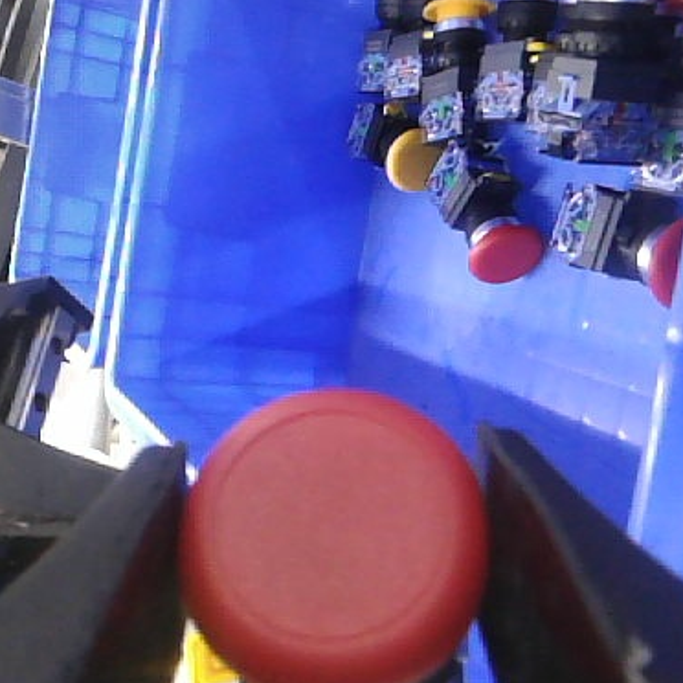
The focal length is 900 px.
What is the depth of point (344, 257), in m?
0.61
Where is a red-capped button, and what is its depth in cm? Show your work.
Position in the image: (333, 535)
Endpoints: (180, 548), (485, 548)
Apparent span = 485 - 180 = 305 px
True span ≈ 3.4 cm
Depth = focal length · true span / apparent span = 900 · 3.4 / 305 = 10.0 cm
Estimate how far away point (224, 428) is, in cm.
51.7
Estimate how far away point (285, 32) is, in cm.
58.0
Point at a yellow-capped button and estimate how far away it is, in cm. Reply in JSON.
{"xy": [456, 4], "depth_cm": 46.9}
